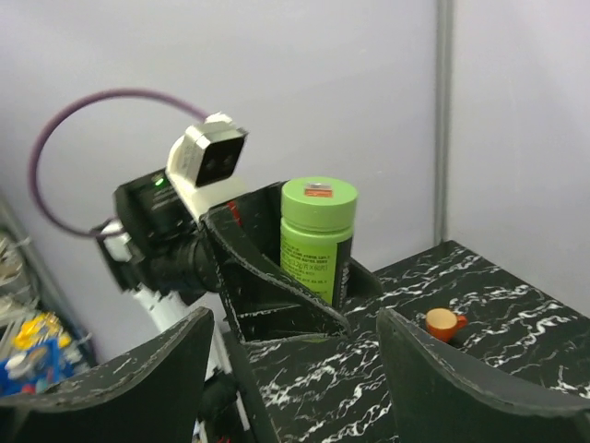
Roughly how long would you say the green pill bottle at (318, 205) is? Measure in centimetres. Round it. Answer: 7
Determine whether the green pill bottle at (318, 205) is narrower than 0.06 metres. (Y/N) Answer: Y
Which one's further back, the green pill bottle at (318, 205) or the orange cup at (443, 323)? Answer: orange cup
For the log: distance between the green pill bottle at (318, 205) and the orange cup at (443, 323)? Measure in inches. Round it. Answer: 23
